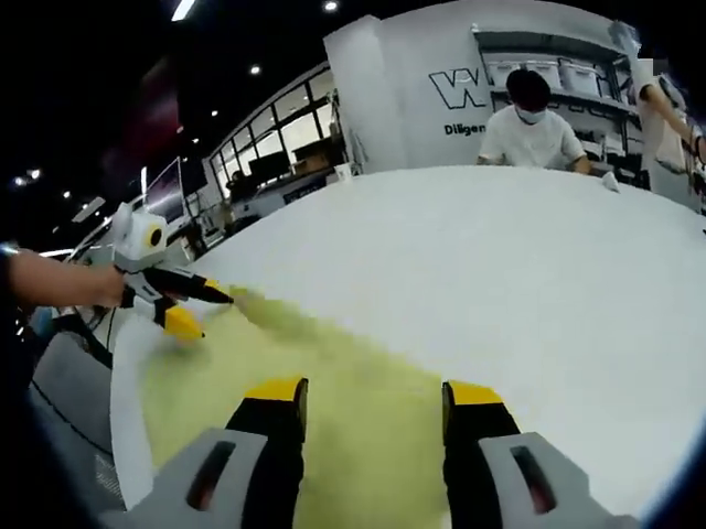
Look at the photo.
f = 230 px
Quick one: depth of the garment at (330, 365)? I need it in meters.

0.179

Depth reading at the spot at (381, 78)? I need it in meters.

2.003

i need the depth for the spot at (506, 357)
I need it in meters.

0.140

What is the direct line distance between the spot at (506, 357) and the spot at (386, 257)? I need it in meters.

0.206

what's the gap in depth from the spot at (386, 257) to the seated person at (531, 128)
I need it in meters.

0.369

